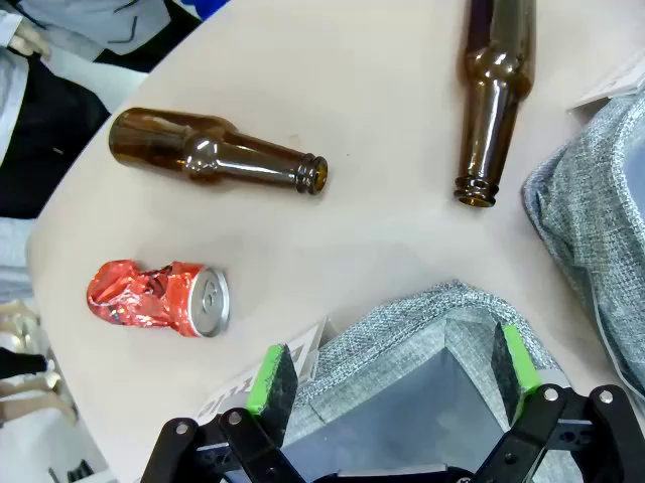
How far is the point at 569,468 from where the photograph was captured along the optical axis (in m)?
0.17

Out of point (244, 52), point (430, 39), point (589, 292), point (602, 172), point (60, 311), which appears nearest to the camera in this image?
point (602, 172)

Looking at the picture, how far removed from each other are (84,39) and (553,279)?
3.732ft

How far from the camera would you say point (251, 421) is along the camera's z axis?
0.296ft

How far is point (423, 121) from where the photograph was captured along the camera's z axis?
9.51 inches

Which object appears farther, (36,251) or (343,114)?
(36,251)

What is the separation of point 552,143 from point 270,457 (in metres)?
0.25

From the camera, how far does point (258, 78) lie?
0.29 meters

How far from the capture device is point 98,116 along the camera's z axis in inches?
22.49

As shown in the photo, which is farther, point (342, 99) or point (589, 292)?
point (342, 99)

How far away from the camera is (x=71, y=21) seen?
2.083ft

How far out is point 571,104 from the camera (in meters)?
0.21

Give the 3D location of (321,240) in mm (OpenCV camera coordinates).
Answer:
(0, -4, 256)

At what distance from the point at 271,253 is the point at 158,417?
0.19 metres

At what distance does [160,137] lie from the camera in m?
0.26

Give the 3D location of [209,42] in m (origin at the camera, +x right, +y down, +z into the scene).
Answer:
(-0.111, -0.202, 0.309)

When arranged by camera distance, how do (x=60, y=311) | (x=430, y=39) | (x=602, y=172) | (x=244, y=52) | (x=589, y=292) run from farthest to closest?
(x=60, y=311), (x=244, y=52), (x=430, y=39), (x=589, y=292), (x=602, y=172)

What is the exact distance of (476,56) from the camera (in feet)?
0.63

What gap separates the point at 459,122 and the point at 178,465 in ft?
0.82

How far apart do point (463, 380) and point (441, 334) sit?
0.04m

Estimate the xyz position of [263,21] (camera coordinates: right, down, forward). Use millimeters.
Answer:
(-55, -210, 292)

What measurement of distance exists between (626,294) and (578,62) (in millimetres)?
194

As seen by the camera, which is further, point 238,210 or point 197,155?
point 238,210
